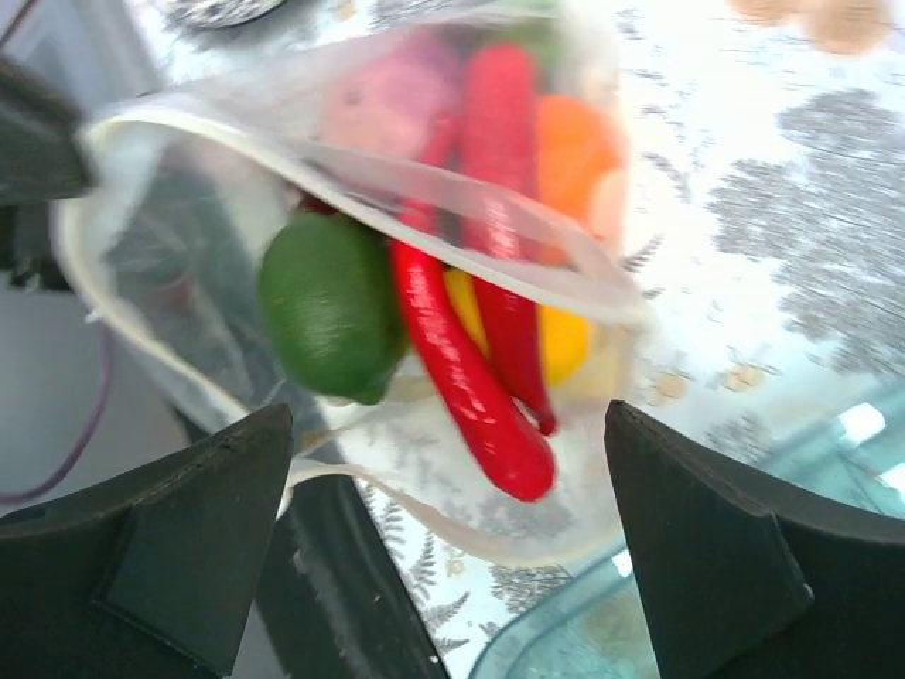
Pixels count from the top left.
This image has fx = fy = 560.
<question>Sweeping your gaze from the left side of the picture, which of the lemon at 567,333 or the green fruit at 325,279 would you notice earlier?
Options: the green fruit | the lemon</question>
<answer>the green fruit</answer>
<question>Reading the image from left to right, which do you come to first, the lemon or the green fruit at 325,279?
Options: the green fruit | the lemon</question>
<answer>the green fruit</answer>
